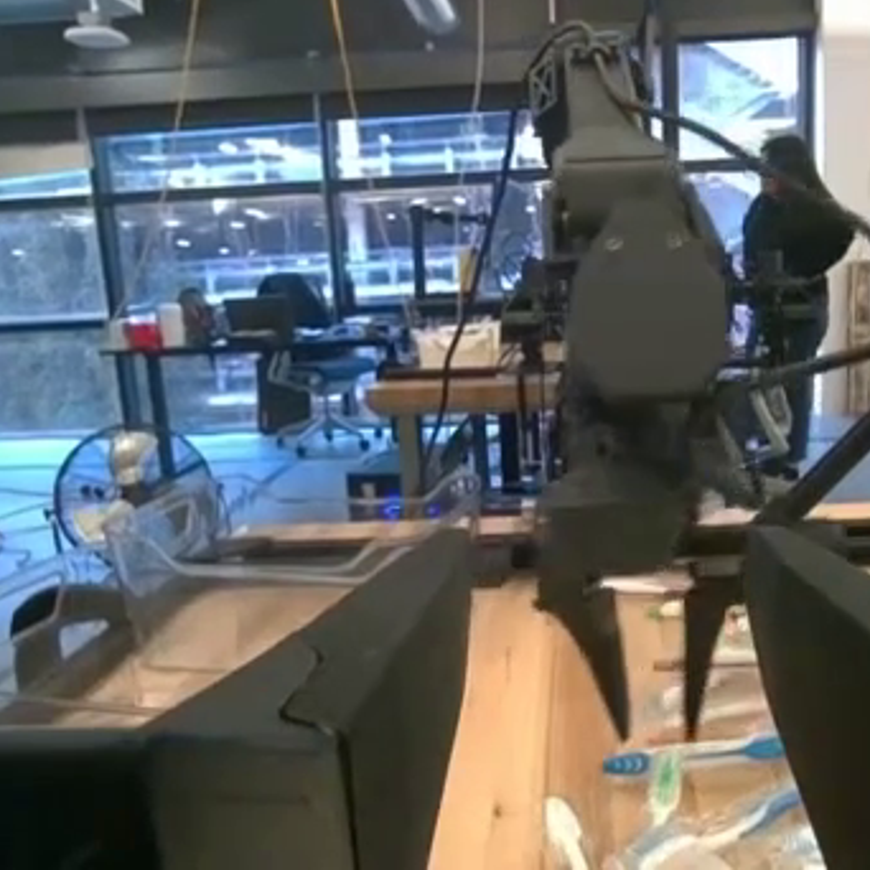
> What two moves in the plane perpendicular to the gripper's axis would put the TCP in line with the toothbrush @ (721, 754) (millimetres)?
You'd move 85 millimetres to the right and 273 millimetres down.
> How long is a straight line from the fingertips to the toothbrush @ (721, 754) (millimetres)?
I estimate 392 millimetres.
